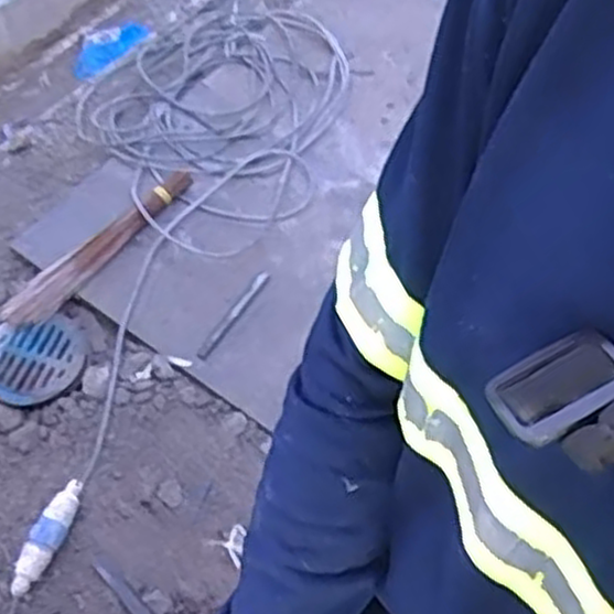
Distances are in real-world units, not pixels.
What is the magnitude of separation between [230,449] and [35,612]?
408 millimetres

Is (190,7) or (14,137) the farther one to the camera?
(190,7)

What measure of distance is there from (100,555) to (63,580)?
7.0 centimetres

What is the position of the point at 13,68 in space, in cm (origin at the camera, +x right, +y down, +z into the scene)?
(-74.1, -60.1, 211.7)

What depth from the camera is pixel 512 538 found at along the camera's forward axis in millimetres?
303

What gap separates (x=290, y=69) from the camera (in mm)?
1917

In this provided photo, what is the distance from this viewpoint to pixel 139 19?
230.9cm

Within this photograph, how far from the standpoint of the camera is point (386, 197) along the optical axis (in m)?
0.395

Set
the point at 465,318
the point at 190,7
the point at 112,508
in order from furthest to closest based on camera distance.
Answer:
the point at 190,7, the point at 112,508, the point at 465,318

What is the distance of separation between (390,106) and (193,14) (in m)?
0.599

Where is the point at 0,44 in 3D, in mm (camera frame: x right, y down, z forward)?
(-755, -646, 2068)

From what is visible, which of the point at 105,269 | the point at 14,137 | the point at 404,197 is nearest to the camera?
the point at 404,197

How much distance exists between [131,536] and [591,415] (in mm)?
1270

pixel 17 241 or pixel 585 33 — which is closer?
pixel 585 33

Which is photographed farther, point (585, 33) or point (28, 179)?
point (28, 179)

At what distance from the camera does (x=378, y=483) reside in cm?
43.3

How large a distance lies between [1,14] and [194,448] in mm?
1254

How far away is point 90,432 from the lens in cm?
147.6

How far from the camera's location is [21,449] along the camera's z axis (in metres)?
1.467

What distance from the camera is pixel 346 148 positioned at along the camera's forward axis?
5.863ft

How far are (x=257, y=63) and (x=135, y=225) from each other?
542mm

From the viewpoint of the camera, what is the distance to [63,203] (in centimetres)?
168.8

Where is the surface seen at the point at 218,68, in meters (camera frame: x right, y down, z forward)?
(-0.202, -0.545, 1.914)
